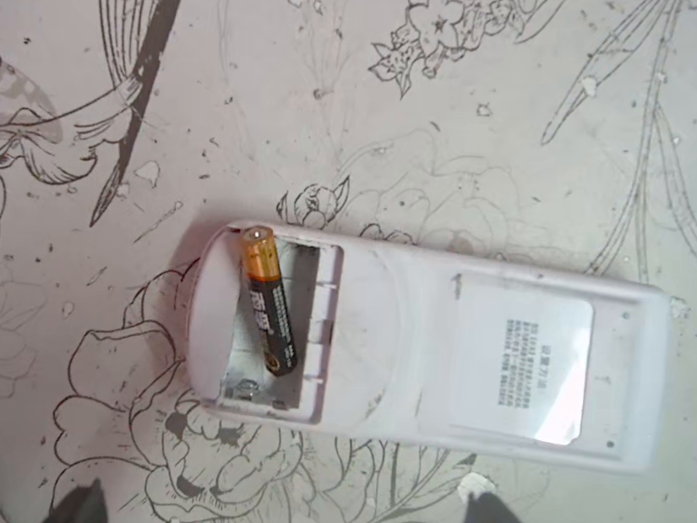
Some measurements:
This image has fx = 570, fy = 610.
**Could you estimate how far the remote control at pixel (432, 346) is from the camera?**
17.2 cm

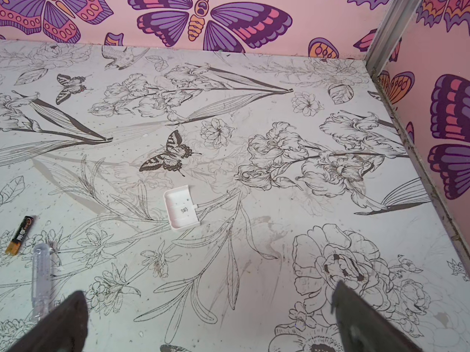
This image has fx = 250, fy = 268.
**Could you estimate how far the white battery cover at pixel (181, 207) is from the camera?**
32.4 cm

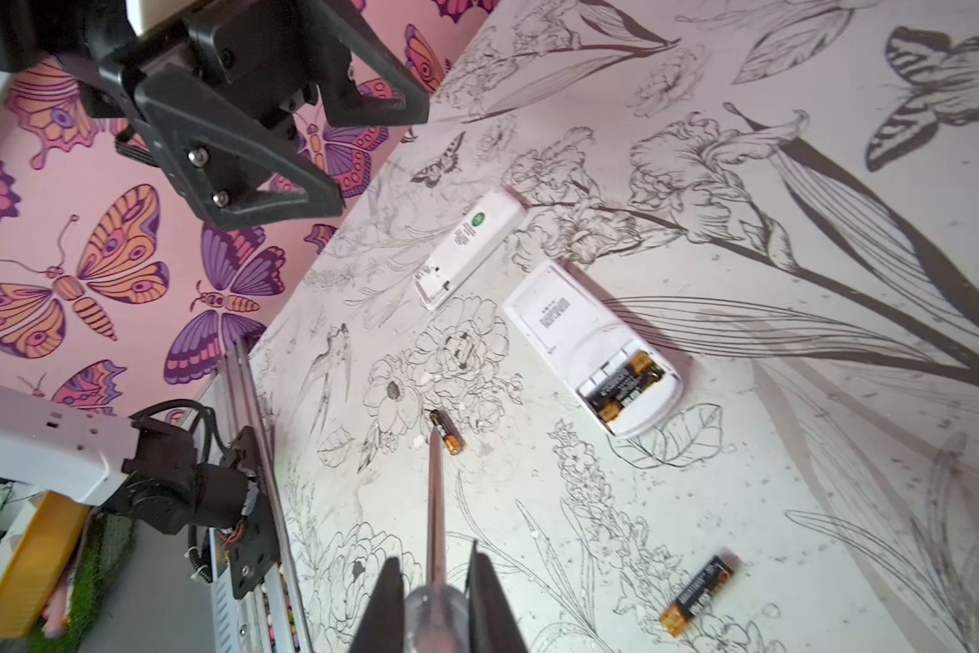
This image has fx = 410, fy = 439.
**Could you estimate how far the slimmer white remote at pixel (469, 245) is from the camera?**
39.9 cm

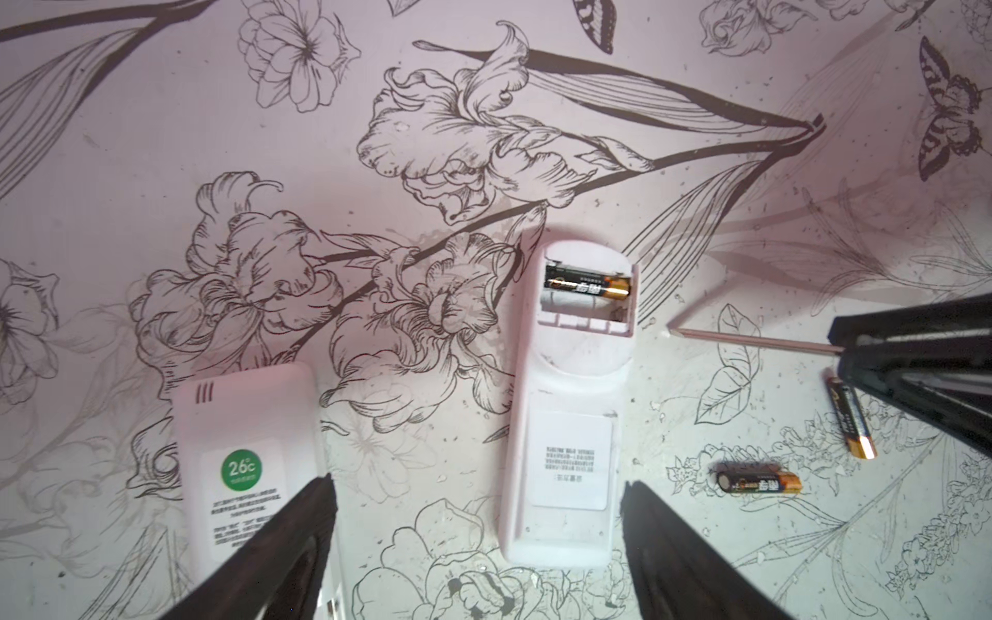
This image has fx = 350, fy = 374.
**Could you estimate how far the white remote control at pixel (569, 408) is from the camera?**
16.9 cm

